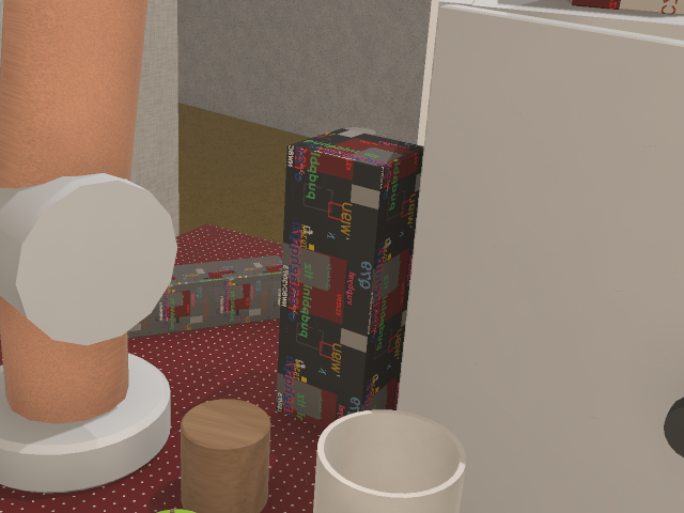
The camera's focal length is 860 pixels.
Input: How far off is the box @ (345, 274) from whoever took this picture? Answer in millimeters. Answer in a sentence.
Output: The z-distance from the camera to the box @ (345, 274) is 561 millimetres.
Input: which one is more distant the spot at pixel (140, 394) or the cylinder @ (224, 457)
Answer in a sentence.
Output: Comparing the cylinder @ (224, 457) and the spot at pixel (140, 394), the more distant object is the spot at pixel (140, 394).
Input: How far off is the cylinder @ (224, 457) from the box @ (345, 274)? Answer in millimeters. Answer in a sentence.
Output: The real-world distance between the box @ (345, 274) and the cylinder @ (224, 457) is approximately 141 millimetres.
